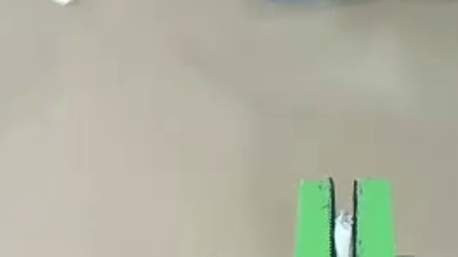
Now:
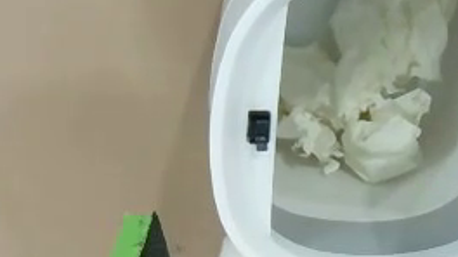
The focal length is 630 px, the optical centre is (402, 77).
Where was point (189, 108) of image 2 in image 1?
out of view
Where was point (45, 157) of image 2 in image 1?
[402, 241]
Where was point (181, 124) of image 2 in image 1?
out of view
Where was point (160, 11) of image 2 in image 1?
out of view
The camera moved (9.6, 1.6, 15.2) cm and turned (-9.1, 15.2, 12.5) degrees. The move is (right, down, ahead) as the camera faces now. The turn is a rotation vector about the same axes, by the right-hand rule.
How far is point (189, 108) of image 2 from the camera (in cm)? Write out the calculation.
Same point in image 1: out of view, so can't triangulate
Depth: about 32.8 cm
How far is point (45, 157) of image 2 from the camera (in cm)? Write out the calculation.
Same point in image 1: (402, 241)
Lens distortion: too large to triangulate
Depth: about 31.3 cm
